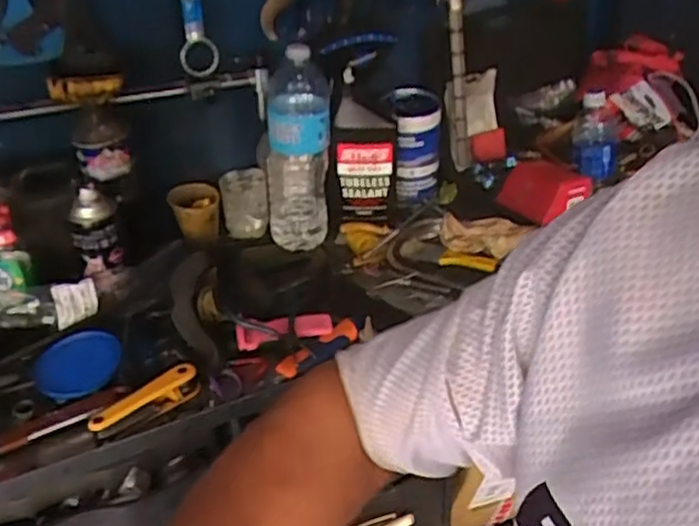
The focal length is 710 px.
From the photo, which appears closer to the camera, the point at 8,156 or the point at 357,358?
the point at 357,358

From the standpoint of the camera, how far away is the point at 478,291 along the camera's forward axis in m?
0.372

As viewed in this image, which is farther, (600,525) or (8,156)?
(8,156)

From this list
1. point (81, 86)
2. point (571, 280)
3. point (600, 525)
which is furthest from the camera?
point (81, 86)

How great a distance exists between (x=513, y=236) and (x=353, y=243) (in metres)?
0.242

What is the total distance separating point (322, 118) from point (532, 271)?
2.481 ft

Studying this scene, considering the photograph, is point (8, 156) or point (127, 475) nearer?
point (127, 475)

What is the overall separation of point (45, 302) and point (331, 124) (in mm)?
465

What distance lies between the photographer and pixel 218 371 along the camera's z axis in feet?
2.869

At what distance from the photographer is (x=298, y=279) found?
100.5cm

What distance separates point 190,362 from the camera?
86.9cm

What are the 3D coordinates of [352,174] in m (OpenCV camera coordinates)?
(0.004, -0.140, 1.120)

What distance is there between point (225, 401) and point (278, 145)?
0.386 meters

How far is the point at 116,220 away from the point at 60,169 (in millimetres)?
129

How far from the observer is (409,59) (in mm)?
1186

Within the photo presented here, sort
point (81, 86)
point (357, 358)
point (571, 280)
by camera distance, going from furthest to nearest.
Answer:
point (81, 86), point (357, 358), point (571, 280)

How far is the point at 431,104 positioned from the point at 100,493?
0.743 m

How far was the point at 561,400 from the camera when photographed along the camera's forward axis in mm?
287

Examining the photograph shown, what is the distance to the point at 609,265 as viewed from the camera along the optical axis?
271 mm

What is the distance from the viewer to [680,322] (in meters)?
0.251

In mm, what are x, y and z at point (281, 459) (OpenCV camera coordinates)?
(-37, 107, 388)

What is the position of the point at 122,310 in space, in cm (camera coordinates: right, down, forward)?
(-30.6, 6.4, 96.0)

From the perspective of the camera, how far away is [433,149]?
118.5 centimetres
